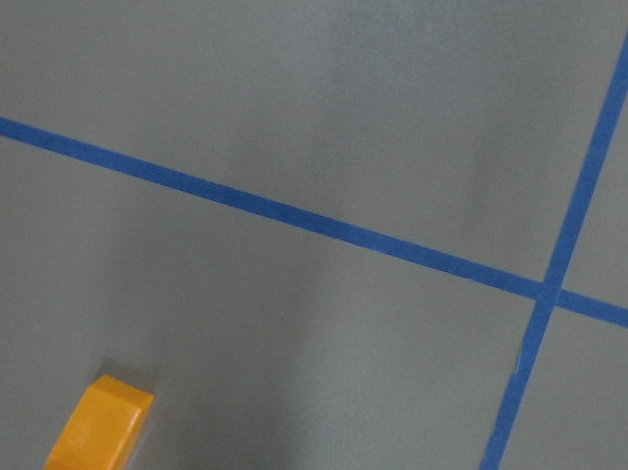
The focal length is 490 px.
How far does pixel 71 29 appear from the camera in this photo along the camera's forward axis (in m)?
0.26

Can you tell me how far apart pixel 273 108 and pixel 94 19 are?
0.354ft

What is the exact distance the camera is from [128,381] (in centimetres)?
27.4

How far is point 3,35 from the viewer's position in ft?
0.87

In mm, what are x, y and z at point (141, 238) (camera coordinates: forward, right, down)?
(268, -94, 2)

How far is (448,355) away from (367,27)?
18.0 centimetres

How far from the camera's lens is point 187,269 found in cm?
26.9

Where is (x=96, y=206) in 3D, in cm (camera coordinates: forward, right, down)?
(26.8, -11.9, -1.5)

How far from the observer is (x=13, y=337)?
274 mm

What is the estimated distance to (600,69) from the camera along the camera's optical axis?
0.835 feet

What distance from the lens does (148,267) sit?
269 mm

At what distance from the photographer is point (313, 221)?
0.868 feet

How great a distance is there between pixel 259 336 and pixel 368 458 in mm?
90

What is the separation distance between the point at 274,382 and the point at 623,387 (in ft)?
0.61

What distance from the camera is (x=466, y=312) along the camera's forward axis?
0.868 ft

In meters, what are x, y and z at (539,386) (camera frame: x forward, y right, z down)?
(0.266, 0.121, 0.082)

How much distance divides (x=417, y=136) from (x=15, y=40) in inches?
8.80

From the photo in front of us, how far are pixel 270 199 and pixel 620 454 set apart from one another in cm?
23.4
